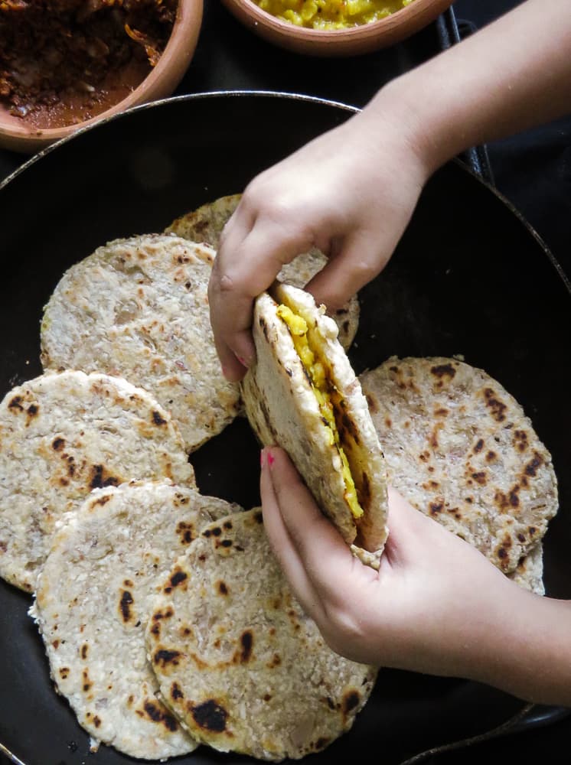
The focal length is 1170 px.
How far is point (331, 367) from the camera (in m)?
0.399
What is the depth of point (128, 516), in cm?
51.0
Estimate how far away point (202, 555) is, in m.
0.507
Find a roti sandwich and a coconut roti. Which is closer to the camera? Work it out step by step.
Roti sandwich: pixel (318, 414), depth ~ 39.7 cm
Coconut roti: pixel (117, 610), depth ~ 50.6 cm
Comparison: 39.7 < 50.6
Closer to the camera: roti sandwich
